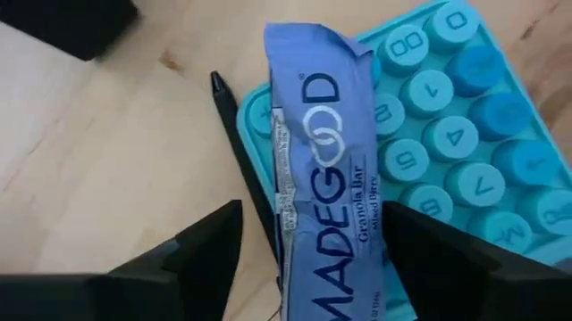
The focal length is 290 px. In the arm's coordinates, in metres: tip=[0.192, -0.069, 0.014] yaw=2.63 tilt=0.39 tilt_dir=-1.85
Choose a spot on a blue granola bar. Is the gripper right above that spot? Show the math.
Blue granola bar: pixel (326, 152)
Where the gripper would land: (315, 214)
Offset right in the picture ≈ 0.003 m
Offset up in the picture ≈ 0.023 m
Picture right, in the arm's axes = (cos(yaw), sin(yaw)) = (cos(2.63), sin(2.63)) = (-0.872, 0.490)
Picture up, in the arm's axes = (-sin(yaw), cos(yaw)) = (-0.490, -0.872)
Move = offset right × picture right + offset up × picture up = 0.003 × (-0.872, 0.490) + 0.023 × (-0.490, -0.872) = (-0.014, -0.019) m
New position = tip + move = (0.192, -0.069) + (-0.014, -0.019) = (0.178, -0.088) m
Distance to move = √((-0.014)² + (-0.019)²) = 0.024 m
Lined up (within 0.02 m)? 0.024 ≥ 0.02, so no
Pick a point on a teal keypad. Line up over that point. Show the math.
Teal keypad: pixel (456, 134)
Where the gripper would land: (315, 214)
Offset right in the picture ≈ 0.052 m
Offset up in the picture ≈ 0.030 m
Picture right, in the arm's axes = (cos(yaw), sin(yaw)) = (cos(2.63), sin(2.63)) = (-0.872, 0.490)
Picture up, in the arm's axes = (-sin(yaw), cos(yaw)) = (-0.490, -0.872)
Move = offset right × picture right + offset up × picture up = 0.052 × (-0.872, 0.490) + 0.030 × (-0.490, -0.872) = (-0.060, -0.001) m
New position = tip + move = (0.192, -0.069) + (-0.060, -0.001) = (0.132, -0.070) m
Distance to move = √((-0.060)² + (-0.001)²) = 0.060 m
Already lined up (within 0.02 m)? 0.060 ≥ 0.02, so no
